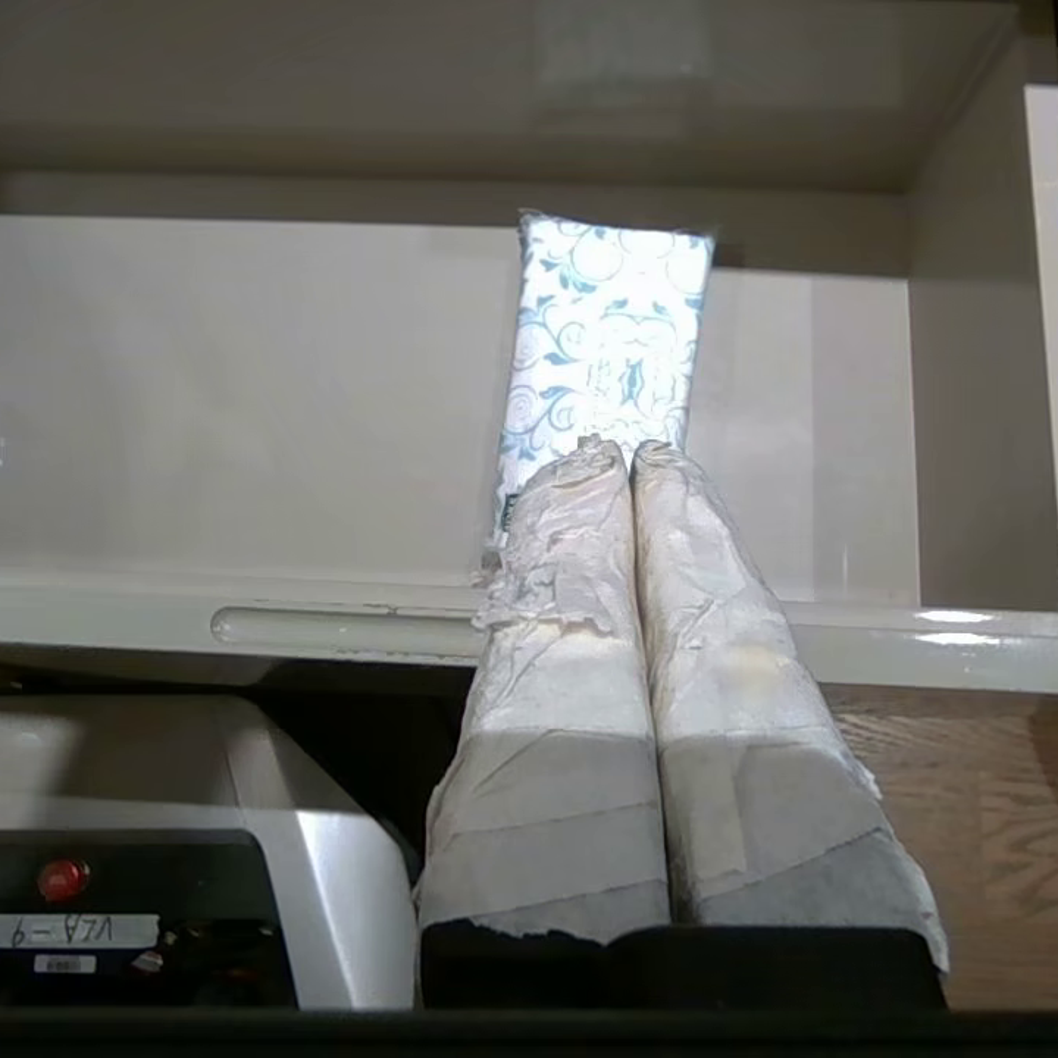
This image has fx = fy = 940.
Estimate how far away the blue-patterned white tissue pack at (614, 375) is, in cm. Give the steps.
Actual span ≈ 9.6 cm
Edges: (512, 366), (689, 382)
Apparent span = sqrt((689 - 512)^2 + (382 - 366)^2) = 178 px
Depth = focal length * actual span / apparent span = 940 * 9.6 / 178 = 50.7 cm
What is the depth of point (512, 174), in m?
0.559
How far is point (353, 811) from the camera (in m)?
0.637
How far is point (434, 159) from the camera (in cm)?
54.9
